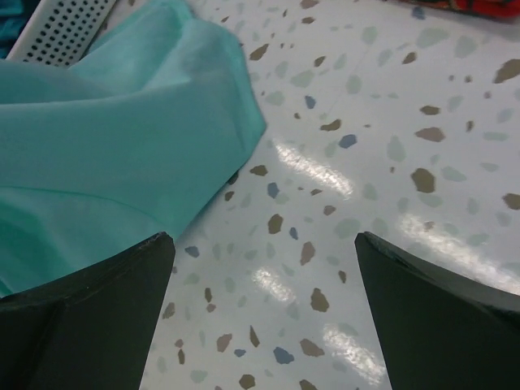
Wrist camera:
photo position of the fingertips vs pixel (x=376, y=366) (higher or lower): higher
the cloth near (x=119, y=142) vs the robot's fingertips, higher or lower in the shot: higher
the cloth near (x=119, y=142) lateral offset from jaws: left by 0.116 m
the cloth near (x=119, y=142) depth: 0.255 m
